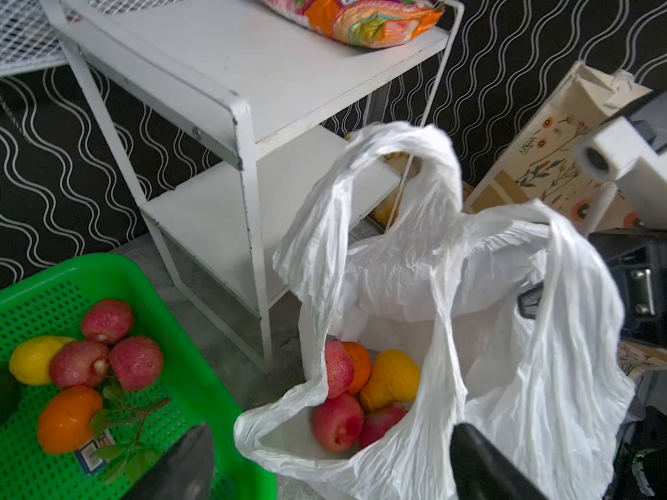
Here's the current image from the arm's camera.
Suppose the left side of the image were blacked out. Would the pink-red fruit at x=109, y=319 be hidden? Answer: yes
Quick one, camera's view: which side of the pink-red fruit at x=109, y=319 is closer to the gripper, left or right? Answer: right
